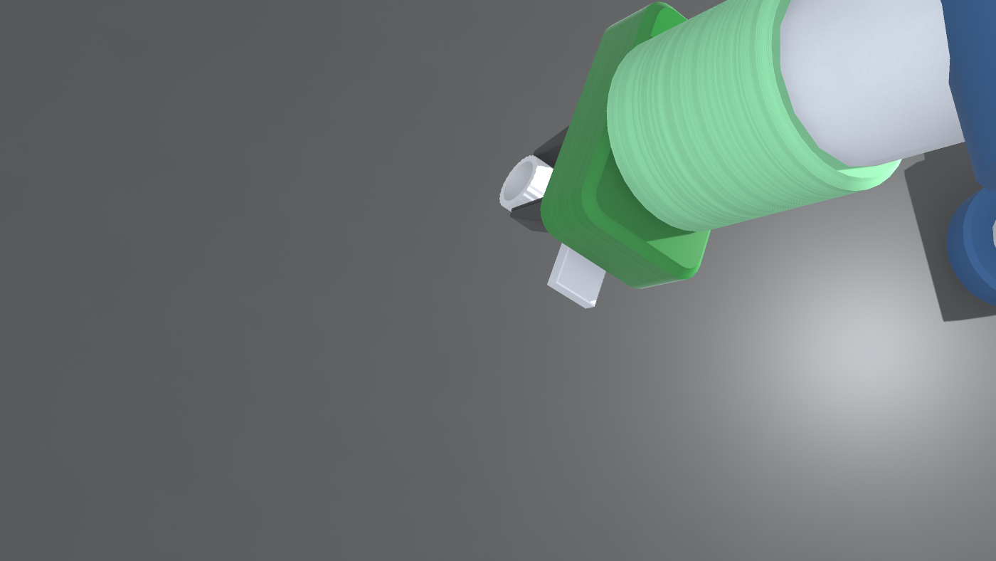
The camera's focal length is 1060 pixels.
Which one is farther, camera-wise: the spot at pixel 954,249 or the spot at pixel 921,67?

the spot at pixel 954,249

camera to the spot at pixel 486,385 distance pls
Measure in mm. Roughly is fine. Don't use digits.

seven hundred fifty-three millimetres

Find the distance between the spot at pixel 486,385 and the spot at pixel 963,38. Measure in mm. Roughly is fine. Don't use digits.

five hundred forty-seven millimetres

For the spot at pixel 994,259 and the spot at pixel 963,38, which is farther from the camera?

the spot at pixel 994,259

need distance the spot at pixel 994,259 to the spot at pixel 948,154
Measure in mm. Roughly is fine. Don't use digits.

ninety-seven millimetres

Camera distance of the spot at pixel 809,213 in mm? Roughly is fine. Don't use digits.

seven hundred eighty-seven millimetres

